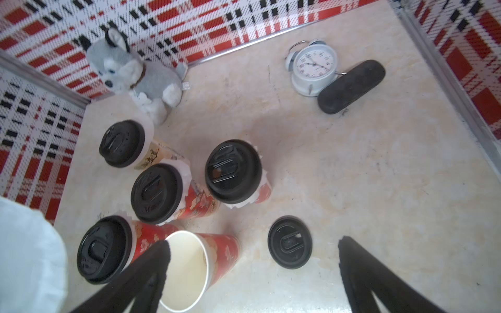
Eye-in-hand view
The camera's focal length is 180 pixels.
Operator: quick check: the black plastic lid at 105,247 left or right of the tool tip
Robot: Left.
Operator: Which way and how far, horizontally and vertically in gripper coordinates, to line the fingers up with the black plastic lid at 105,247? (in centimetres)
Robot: Left: 22.4 cm, then down: 14.8 cm.
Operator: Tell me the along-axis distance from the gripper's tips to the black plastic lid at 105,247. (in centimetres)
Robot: Roughly 11.3 cm.
